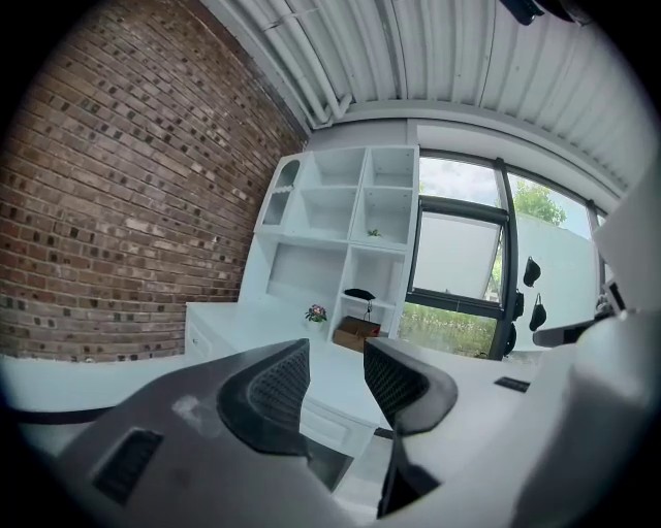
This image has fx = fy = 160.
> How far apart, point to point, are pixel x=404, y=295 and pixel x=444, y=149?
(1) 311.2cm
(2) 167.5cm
2
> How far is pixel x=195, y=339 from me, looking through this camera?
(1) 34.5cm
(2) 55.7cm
2
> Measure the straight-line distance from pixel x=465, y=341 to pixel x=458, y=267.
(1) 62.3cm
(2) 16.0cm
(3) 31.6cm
1
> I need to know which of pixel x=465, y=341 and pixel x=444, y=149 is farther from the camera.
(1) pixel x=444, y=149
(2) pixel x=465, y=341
1
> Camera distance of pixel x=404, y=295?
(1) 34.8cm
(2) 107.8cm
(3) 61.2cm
3
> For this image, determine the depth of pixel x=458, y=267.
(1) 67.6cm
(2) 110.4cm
2
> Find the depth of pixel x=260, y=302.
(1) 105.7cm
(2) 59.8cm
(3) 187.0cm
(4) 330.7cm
1
